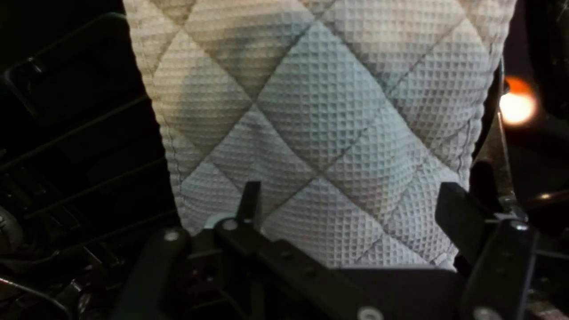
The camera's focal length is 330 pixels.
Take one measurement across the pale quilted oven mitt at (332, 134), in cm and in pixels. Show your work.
Actual size ≈ 18.2 cm
Edge pixels: (160, 134), (479, 134)
Apparent size = 479 - 160 = 319 px
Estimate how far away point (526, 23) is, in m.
0.254
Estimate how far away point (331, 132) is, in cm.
15.6
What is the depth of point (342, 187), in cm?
16.4
